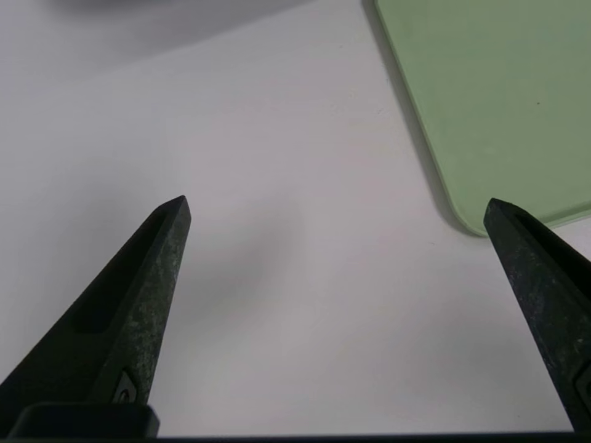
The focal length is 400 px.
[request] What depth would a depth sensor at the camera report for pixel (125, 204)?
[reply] It's roughly 311 millimetres from the lens.
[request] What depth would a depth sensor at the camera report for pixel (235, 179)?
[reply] The camera is 303 millimetres from pixel (235, 179).
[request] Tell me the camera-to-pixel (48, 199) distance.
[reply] Roughly 320 millimetres.
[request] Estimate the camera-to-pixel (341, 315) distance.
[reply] Looks like 278 millimetres.
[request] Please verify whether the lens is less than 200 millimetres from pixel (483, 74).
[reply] No.
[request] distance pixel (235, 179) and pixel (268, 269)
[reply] About 73 millimetres, straight-line.
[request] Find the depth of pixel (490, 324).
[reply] It's about 265 millimetres away.
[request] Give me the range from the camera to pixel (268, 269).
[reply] Approximately 289 millimetres.
